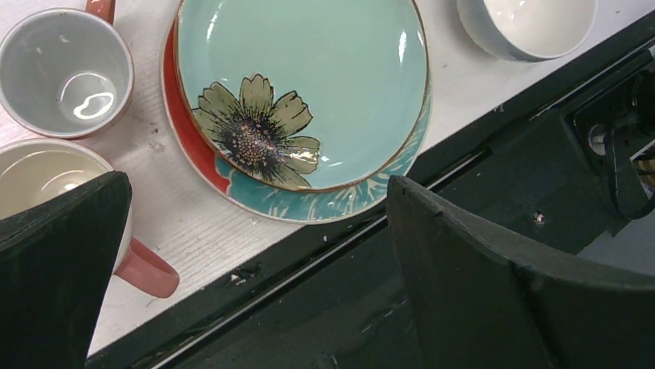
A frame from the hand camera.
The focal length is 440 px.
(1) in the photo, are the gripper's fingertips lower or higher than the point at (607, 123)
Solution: Lower
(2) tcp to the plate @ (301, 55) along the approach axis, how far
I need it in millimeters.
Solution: 177 mm
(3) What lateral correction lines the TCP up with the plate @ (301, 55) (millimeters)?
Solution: Right 26 mm
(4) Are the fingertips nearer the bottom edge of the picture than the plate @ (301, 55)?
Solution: Yes
